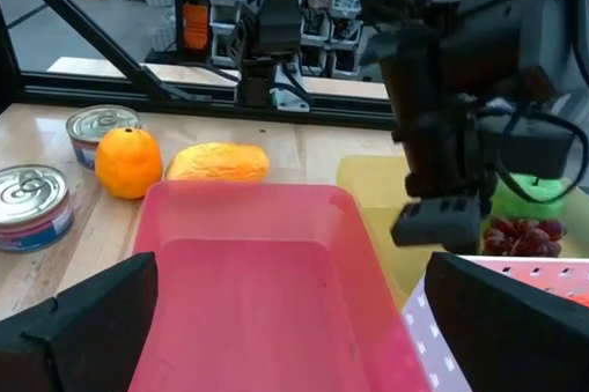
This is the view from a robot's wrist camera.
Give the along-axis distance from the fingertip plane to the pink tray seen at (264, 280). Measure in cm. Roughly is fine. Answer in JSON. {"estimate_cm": 21}
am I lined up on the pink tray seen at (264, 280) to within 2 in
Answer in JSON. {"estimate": false}
